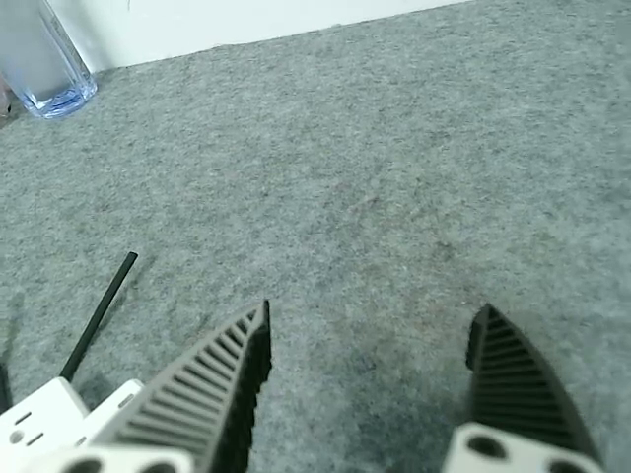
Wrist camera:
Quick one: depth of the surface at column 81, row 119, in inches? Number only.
14.7
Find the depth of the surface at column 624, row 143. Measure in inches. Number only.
10.2
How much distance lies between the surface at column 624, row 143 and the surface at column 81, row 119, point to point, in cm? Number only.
39.4
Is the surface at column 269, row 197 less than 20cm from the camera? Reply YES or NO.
NO
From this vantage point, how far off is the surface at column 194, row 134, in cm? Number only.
33.3
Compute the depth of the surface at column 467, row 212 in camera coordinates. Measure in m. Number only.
0.245
